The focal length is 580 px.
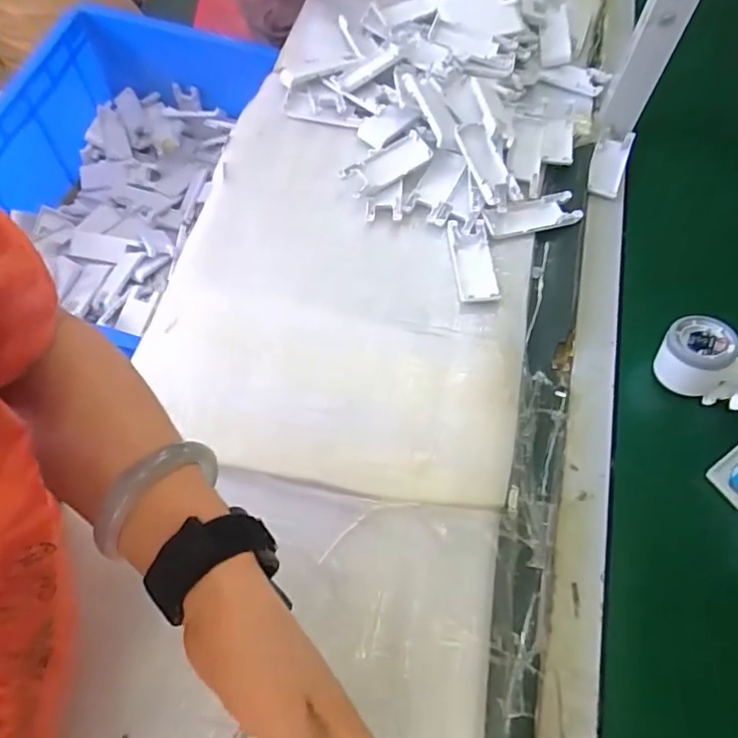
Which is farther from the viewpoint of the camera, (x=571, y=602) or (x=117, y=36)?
(x=117, y=36)

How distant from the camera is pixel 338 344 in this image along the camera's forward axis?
57.1cm

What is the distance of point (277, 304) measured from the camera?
593mm

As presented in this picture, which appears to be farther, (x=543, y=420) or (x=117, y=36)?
(x=117, y=36)

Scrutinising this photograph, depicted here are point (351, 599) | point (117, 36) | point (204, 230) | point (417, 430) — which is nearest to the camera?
point (351, 599)

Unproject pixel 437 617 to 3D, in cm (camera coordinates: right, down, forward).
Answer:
(5.4, 19.3, 45.4)

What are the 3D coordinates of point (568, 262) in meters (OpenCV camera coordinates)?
(0.214, -0.114, 0.626)

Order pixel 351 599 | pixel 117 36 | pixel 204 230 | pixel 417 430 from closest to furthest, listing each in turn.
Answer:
pixel 351 599 < pixel 417 430 < pixel 204 230 < pixel 117 36

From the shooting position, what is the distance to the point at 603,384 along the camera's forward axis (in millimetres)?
559

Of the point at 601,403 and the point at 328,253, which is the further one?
the point at 328,253

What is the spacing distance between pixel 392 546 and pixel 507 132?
483 mm

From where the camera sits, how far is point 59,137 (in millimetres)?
886

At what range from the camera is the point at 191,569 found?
0.270 metres

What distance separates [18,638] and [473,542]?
33.6 centimetres

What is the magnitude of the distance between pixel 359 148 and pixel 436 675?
54.9 cm

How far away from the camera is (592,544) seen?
49.3 cm

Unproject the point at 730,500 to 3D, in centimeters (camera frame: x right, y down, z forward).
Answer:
(32.0, 11.6, 51.7)

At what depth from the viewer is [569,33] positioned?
0.813 metres

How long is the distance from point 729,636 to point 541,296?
13.23 inches

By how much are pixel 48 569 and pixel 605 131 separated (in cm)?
74.3

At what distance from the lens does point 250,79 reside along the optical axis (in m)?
0.900

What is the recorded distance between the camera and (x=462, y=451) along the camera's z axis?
1.672ft

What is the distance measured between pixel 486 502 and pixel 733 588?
8.08 inches
